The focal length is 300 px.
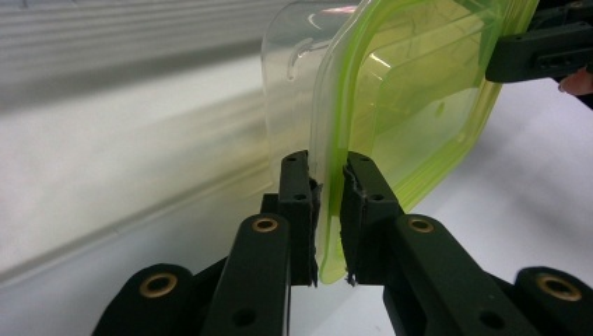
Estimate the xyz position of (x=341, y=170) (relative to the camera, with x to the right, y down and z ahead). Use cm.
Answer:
(1.6, 0.1, 10.2)

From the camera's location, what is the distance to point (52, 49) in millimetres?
166

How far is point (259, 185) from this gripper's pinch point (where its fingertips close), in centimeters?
7.2

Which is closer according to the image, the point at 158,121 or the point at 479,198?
the point at 158,121

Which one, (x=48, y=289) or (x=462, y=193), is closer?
(x=48, y=289)

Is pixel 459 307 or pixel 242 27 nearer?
pixel 459 307

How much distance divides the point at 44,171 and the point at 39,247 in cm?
3.4

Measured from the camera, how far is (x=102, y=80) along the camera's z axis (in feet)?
0.544

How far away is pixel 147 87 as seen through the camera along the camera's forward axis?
173mm

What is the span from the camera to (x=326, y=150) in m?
0.099

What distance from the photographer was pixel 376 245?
77 millimetres

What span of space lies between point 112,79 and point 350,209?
6.13 inches

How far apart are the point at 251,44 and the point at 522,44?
16.5cm

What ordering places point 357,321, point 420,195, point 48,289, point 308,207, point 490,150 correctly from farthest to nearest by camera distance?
1. point 490,150
2. point 420,195
3. point 357,321
4. point 48,289
5. point 308,207

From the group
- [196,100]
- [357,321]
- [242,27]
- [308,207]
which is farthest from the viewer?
[242,27]

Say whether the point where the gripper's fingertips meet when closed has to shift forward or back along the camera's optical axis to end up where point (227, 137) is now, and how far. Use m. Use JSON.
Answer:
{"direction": "forward", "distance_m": 0.059}

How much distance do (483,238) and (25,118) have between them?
0.277 meters

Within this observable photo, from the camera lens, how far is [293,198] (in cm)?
7.8

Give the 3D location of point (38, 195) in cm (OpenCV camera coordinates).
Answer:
(-10.7, 1.2, 12.5)

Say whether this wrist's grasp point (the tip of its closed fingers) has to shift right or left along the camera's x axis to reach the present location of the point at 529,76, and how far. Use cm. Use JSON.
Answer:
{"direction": "right", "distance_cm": 11.0}

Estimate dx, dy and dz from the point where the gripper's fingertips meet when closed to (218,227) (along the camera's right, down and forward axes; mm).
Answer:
(-50, 24, 45)

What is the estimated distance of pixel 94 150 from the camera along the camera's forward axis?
0.469 feet

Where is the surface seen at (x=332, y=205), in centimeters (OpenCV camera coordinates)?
(1.3, 1.3, 10.8)

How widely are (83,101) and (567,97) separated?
20.17 inches

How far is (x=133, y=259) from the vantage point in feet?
0.447

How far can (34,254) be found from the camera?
11.5 centimetres
